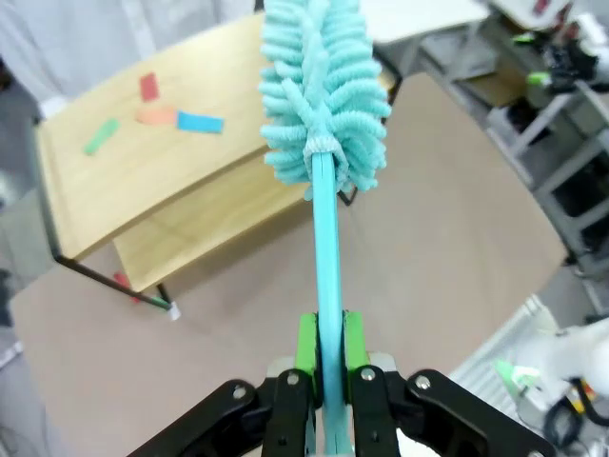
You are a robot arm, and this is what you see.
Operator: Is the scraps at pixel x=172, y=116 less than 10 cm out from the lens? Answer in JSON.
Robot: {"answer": false}
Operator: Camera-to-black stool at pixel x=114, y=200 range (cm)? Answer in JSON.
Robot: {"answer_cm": null}
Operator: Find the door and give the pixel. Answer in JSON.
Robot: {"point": null}
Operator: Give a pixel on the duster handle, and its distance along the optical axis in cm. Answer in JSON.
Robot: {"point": [328, 267], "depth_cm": 13.7}
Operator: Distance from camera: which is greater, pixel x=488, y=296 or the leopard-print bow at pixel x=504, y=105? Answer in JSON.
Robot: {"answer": null}
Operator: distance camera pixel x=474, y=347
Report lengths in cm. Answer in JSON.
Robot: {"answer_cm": 60.4}
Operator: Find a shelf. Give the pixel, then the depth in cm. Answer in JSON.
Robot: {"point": [105, 195], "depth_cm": 29.7}
